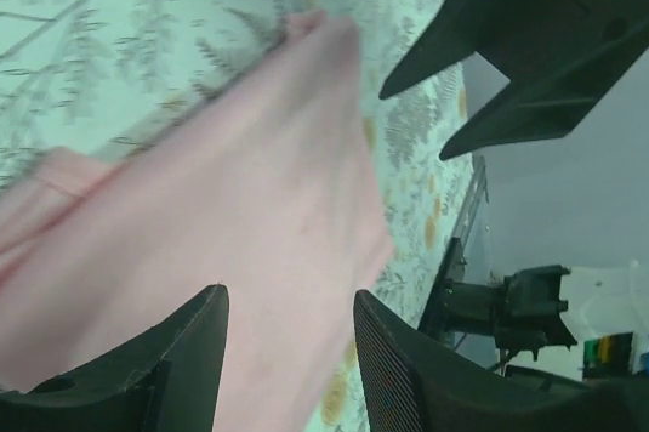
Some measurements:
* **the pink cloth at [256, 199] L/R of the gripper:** Left
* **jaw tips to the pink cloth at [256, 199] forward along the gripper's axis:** 8.6 cm
